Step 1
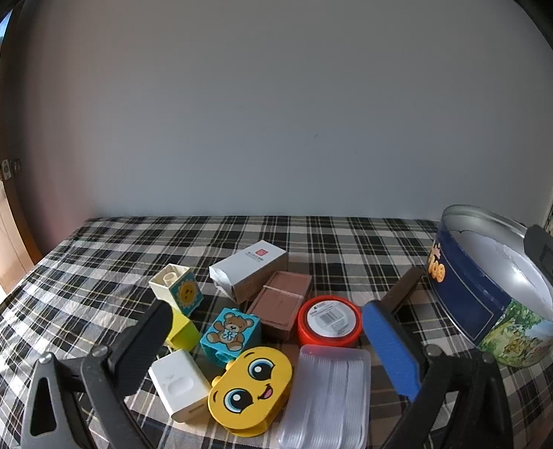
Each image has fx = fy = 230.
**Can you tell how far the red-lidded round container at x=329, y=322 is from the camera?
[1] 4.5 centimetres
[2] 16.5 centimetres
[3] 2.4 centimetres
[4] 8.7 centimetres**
2

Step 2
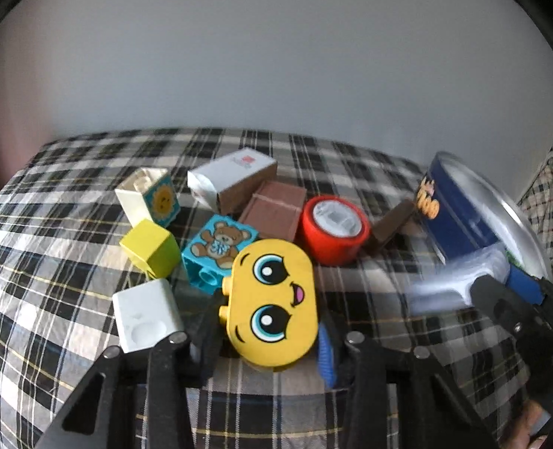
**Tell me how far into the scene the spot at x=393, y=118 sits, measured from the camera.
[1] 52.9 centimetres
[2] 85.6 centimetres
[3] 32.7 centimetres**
3

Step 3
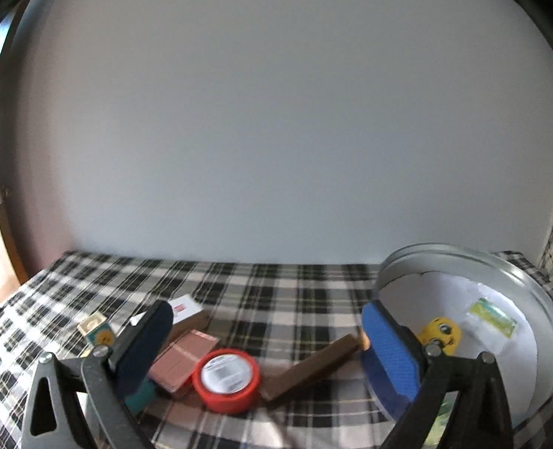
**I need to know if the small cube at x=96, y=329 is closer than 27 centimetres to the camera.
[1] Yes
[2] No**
1

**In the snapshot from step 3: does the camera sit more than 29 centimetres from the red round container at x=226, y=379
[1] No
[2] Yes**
1

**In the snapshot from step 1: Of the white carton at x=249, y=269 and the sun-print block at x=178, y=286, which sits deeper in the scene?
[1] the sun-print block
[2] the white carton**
2

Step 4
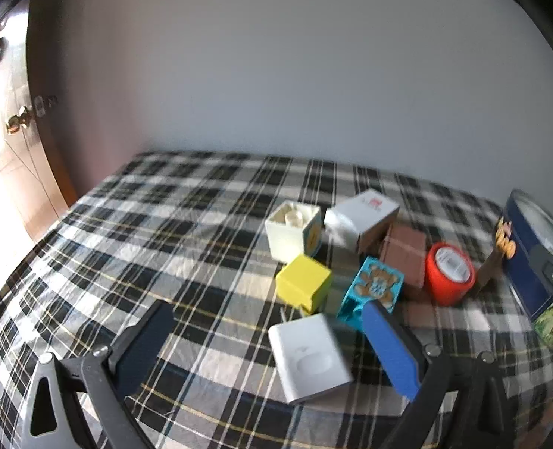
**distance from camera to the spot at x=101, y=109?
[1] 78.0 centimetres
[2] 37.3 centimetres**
2

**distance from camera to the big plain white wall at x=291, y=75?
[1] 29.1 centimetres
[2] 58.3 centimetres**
1

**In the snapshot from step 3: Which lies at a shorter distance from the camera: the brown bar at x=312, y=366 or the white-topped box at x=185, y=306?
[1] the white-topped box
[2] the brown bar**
2

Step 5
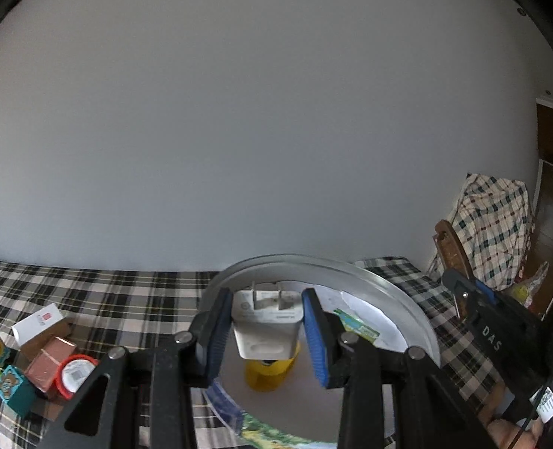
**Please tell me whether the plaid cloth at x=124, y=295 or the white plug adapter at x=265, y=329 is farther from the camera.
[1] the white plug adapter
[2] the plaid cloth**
2

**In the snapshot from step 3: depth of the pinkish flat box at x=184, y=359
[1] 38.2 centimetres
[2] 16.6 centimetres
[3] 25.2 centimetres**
2

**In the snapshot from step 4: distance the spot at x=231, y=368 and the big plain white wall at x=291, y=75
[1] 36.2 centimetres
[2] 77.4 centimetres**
1

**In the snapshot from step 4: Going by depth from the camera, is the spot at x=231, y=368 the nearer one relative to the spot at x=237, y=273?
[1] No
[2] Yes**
2

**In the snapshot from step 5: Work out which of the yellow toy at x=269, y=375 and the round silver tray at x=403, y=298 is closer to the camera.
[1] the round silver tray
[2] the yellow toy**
2

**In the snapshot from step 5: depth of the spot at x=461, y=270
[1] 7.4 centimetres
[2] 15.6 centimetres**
2

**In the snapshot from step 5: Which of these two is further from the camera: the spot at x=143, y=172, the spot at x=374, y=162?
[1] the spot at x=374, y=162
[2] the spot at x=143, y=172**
1

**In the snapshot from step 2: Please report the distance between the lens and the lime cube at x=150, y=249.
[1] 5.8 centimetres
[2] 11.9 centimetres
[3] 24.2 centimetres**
2

